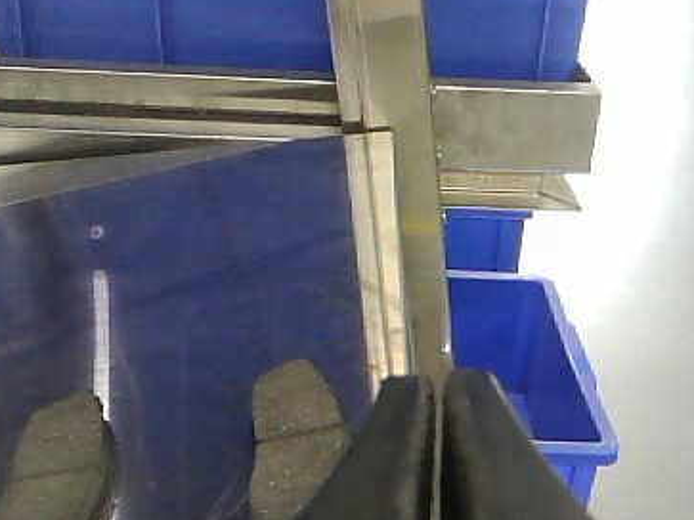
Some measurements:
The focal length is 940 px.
Point to the upright steel post, then give the depth in centimeters. Answer: (381, 65), 61 centimetres
If I drew a straight line from the spot at (171, 366) to the spot at (43, 69), how long would it be? Roughly is fine. Answer: 35 centimetres
What depth does the camera see the spot at (201, 159) at? Roughly is fine. Answer: 63 centimetres
